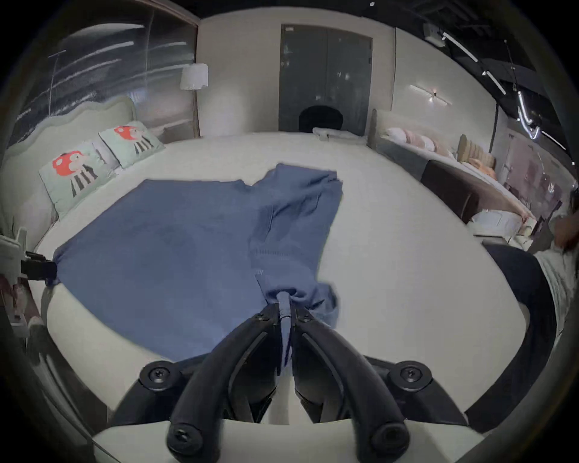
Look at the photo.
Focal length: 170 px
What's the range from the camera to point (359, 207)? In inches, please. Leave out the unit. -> 12.2
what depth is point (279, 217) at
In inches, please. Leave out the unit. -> 10.4
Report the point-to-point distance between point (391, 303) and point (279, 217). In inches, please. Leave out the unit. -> 7.7
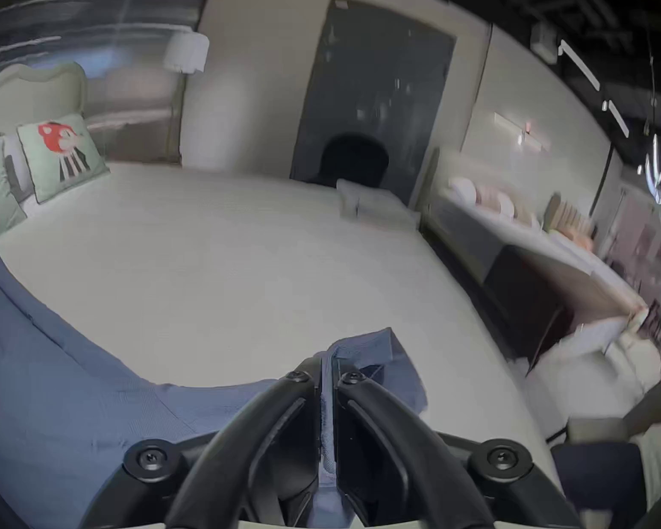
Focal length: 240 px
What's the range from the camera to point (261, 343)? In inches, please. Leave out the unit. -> 13.2
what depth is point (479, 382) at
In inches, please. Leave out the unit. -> 13.7
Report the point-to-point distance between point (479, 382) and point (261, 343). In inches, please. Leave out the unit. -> 14.8
